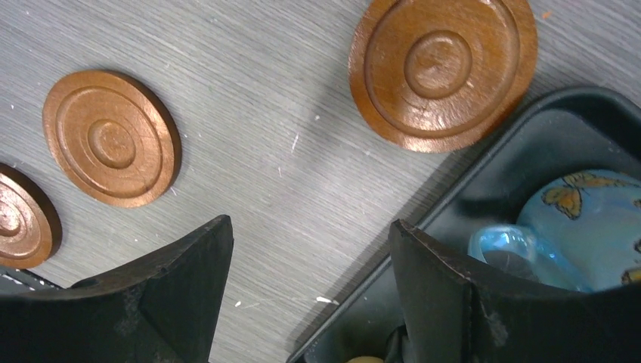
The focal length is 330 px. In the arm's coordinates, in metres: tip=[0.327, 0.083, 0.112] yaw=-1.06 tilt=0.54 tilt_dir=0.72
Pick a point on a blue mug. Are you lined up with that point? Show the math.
Blue mug: at (573, 236)
Where the gripper would land: (328, 163)
Error right in the image: about 0.140 m
Error up in the image: about -0.019 m
Image right, in the arm's axes = (cos(yaw), sin(yaw)) = (cos(-1.06), sin(-1.06)) = (0.489, -0.872)
Image up, in the arm's axes = (-sin(yaw), cos(yaw)) = (0.872, 0.489)
Move = error right * image right + error up * image up = 0.140 * (0.489, -0.872) + (-0.019) * (0.872, 0.489) = (0.052, -0.131) m
Goal = tip + move = (0.327, 0.083) + (0.052, -0.131) = (0.379, -0.048) m
Length of the move = sqrt(0.052^2 + (-0.131)^2) = 0.141 m
Lined up (within 0.02 m)? 0.141 >= 0.02, so no
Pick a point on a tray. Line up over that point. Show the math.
Tray: at (575, 132)
Where the gripper would land: (328, 163)
Error right in the image: about 0.160 m
Error up in the image: about 0.028 m
Image right, in the arm's axes = (cos(yaw), sin(yaw)) = (cos(-1.06), sin(-1.06)) = (0.489, -0.872)
Image up, in the arm's axes = (-sin(yaw), cos(yaw)) = (0.872, 0.489)
Move = error right * image right + error up * image up = 0.160 * (0.489, -0.872) + 0.028 * (0.872, 0.489) = (0.103, -0.126) m
Goal = tip + move = (0.327, 0.083) + (0.103, -0.126) = (0.430, -0.043) m
Length of the move = sqrt(0.103^2 + (-0.126)^2) = 0.163 m
Lined up to begin with (within 0.02 m)? 0.163 >= 0.02, so no
